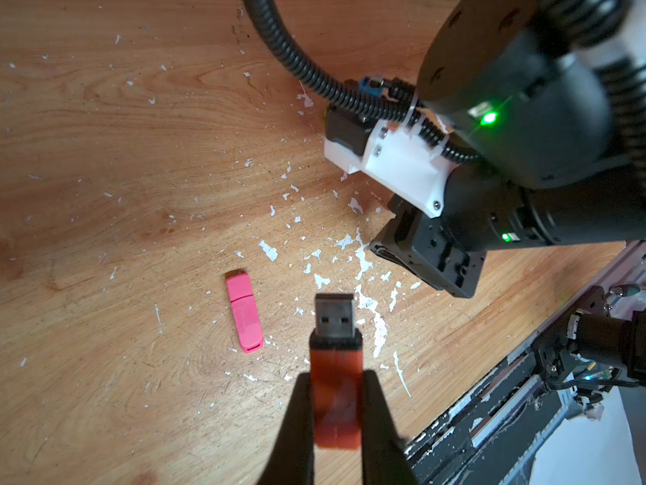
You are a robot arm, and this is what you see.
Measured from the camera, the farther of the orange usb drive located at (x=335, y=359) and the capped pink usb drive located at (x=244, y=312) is the capped pink usb drive.
